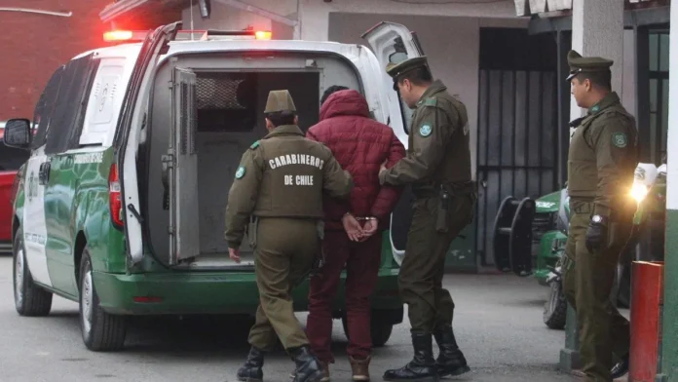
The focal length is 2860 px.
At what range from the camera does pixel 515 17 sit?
105 ft

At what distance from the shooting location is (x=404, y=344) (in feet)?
68.4

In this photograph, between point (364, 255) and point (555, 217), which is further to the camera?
point (555, 217)

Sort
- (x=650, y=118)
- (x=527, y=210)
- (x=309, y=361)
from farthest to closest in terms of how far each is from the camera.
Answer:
(x=650, y=118) → (x=527, y=210) → (x=309, y=361)

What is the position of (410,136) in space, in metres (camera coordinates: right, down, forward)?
(0.42, -0.32, 16.84)

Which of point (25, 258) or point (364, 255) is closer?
point (364, 255)

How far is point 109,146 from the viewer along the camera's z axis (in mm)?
18031

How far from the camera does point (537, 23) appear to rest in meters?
29.9

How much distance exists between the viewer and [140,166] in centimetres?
1797

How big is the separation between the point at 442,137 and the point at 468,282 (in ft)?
50.9

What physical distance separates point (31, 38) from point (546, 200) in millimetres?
39689

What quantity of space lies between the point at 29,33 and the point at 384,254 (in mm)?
46749

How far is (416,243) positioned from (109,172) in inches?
87.2

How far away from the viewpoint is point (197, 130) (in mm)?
21719

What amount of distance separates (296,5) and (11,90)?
32773 mm

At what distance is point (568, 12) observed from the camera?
91.8 feet

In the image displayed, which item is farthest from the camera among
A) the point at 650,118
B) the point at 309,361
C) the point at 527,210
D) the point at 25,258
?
the point at 650,118

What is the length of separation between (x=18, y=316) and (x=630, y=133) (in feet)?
31.8

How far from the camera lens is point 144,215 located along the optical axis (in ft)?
57.7

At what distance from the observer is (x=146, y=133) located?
18219 mm

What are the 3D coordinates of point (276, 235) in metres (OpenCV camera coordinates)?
(-0.36, 0.25, 16.20)

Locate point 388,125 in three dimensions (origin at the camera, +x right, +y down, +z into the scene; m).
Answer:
(0.31, -0.42, 18.28)

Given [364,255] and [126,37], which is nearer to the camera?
[364,255]
